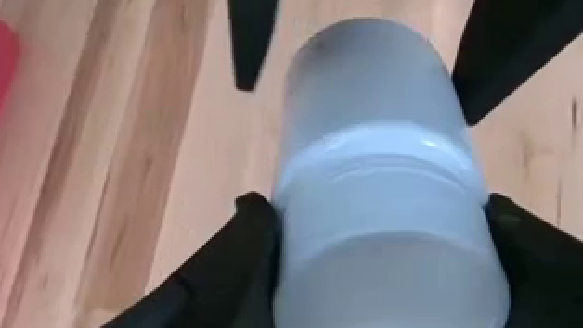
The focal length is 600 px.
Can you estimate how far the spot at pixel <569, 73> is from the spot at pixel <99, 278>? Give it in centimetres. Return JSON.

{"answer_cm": 27.8}

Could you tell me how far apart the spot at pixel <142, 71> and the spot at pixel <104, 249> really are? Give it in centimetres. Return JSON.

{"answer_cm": 10.9}

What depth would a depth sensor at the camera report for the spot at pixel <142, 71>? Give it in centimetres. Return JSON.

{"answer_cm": 37.8}

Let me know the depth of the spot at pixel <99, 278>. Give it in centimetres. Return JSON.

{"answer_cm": 35.2}

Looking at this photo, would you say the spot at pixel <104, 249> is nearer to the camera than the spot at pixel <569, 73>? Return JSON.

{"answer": false}

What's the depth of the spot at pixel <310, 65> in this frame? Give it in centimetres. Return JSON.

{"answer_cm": 12.4}

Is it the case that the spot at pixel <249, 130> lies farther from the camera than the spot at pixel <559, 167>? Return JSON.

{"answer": true}

